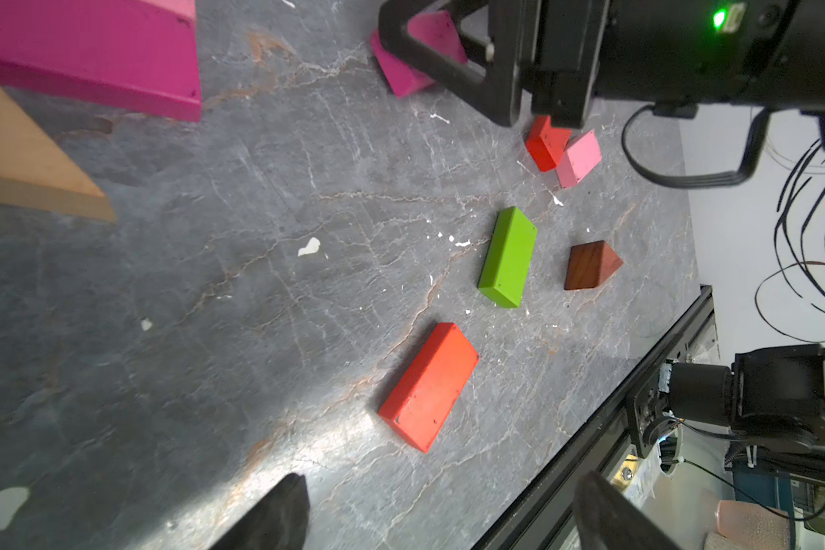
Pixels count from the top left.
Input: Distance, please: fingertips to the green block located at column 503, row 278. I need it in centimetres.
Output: Roughly 14.2 centimetres.
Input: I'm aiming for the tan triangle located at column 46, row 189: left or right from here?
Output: Left.
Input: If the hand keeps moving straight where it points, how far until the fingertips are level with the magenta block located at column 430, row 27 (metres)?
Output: Roughly 0.166 metres.
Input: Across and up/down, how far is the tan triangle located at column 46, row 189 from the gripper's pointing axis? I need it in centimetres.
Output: Left: 10.1 centimetres, up: 7.3 centimetres.
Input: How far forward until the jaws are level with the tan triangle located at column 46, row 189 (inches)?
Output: Roughly 1.0 inches.
